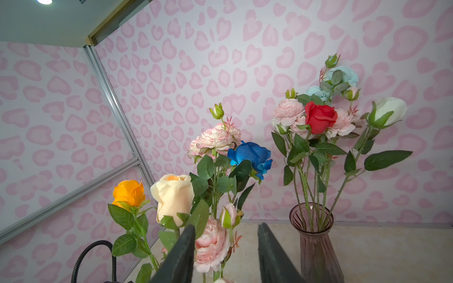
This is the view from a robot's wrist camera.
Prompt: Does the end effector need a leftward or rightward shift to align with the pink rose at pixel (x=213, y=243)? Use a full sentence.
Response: To bring the tool in line with the pink rose at pixel (x=213, y=243), nudge it left.

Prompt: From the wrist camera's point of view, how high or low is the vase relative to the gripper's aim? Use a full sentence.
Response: The vertical component of the vase's offset from the gripper axis, in the wrist image, is 33.9 centimetres down.

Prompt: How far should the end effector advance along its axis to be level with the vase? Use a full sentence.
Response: The vase lies ahead of the gripper tips, along the gripper axis, by 15.6 centimetres.

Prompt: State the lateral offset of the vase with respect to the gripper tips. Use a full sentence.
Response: The horizontal offset in the image from the tool tip to the vase is 23.6 centimetres right.

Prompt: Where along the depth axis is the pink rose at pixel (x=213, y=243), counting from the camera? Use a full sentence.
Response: The pink rose at pixel (x=213, y=243) is at a depth of 21.2 centimetres.

